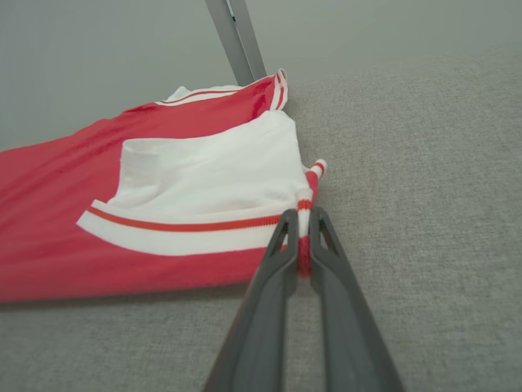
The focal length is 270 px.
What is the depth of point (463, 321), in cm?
10.0
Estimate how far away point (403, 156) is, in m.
0.168
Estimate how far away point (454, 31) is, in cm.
49.5
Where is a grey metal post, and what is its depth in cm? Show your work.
Position in the image: (237, 37)
Edge pixels: (222, 44), (254, 31)
Size in the image = √((254 - 222)² + (44 - 31)²) = 35 px
Real size ≈ 7.5 cm
Distance from the camera = focal length · real size / size in the image = 270 · 7.5 / 35 = 57.9 cm
